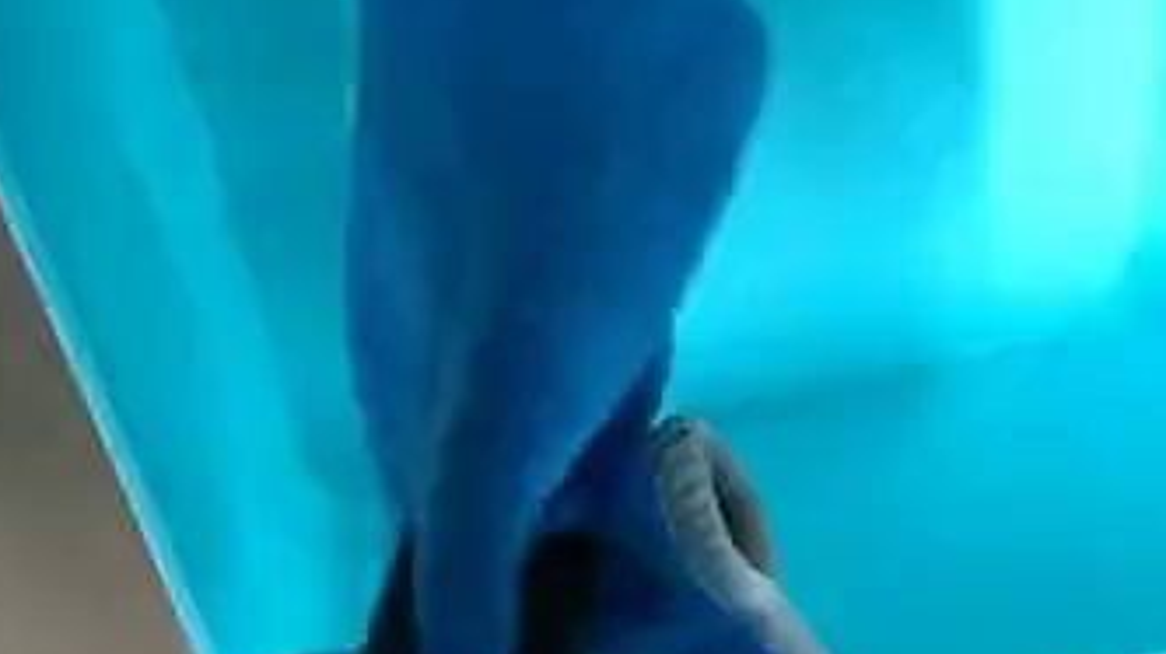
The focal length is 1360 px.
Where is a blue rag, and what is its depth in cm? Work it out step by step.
Position in the image: (558, 85)
Edges: (347, 236), (718, 211)
Apparent size = sqrt((718 - 347)**2 + (236 - 211)**2) = 372 px
Actual size ~ 4.0 cm
Depth = focal length * actual size / apparent size = 1360 * 4.0 / 372 = 14.6 cm
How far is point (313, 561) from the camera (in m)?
0.31
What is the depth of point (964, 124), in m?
0.33
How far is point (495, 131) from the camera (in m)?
0.14
